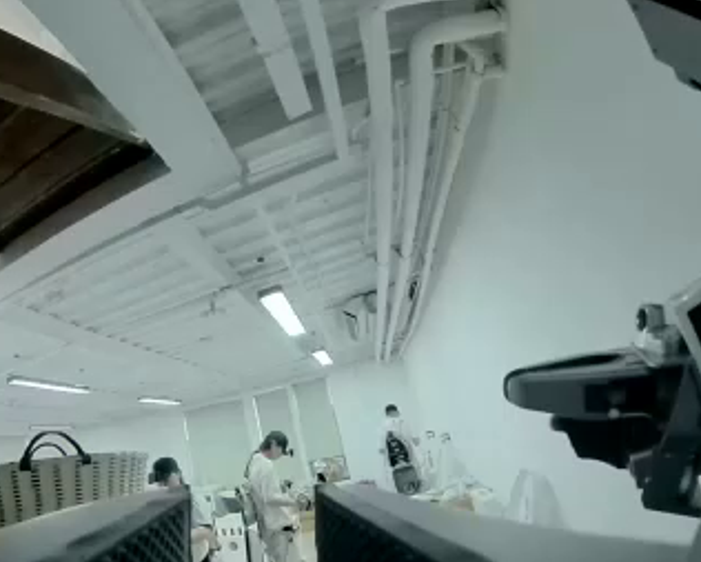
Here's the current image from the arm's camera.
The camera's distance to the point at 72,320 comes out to 2.40 metres.
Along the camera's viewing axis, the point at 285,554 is 2.13 metres out.
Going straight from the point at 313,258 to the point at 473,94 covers 1.87 metres.
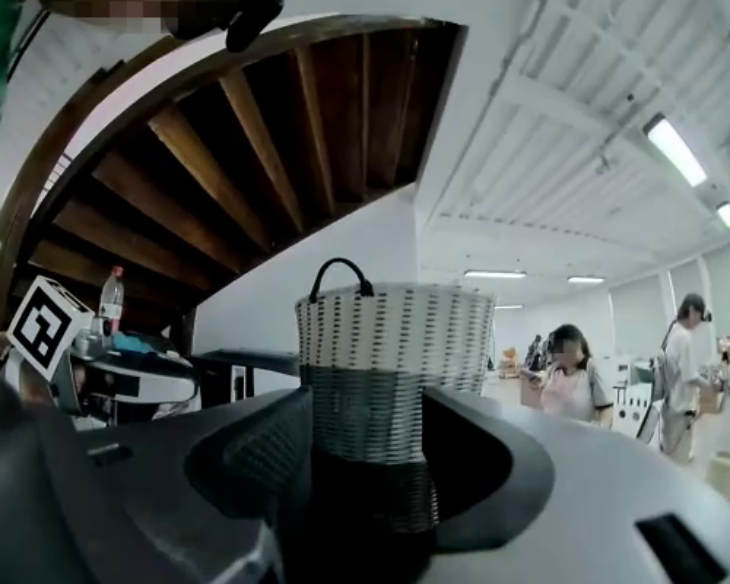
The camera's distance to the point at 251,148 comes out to 0.80 metres.
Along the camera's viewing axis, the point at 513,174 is 1.68 metres out.
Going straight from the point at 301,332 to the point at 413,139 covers 1.61 metres.
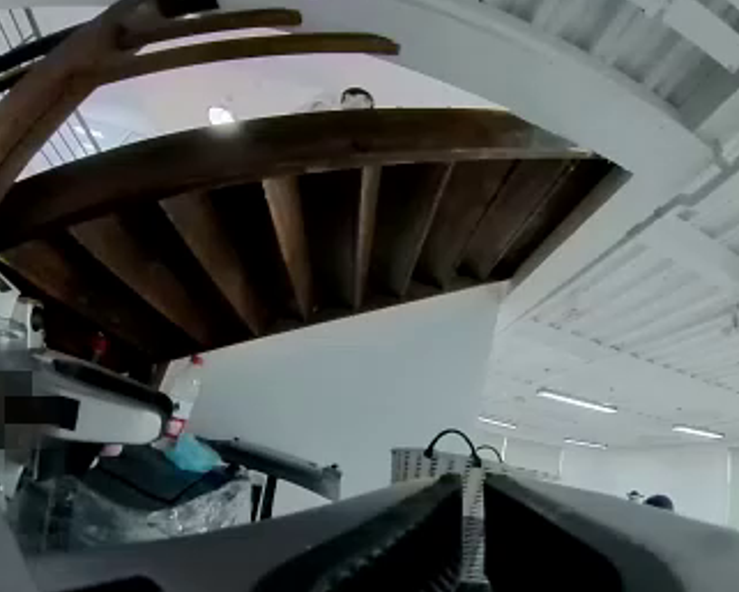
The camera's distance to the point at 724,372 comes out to 2.26 metres.
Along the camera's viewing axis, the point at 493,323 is 2.21 metres out.
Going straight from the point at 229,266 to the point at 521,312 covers 1.90 metres.
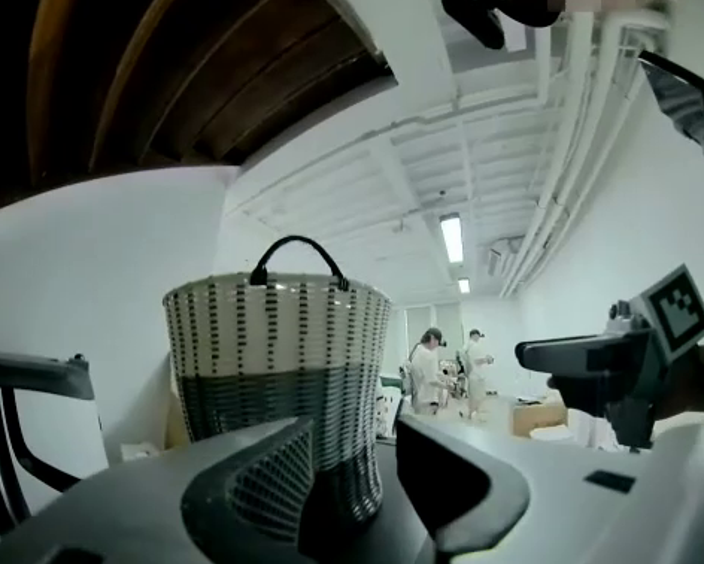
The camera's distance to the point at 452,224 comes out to 2.06 metres.
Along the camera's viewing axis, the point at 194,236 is 1.29 metres out.
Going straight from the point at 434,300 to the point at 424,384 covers 2.88 metres.
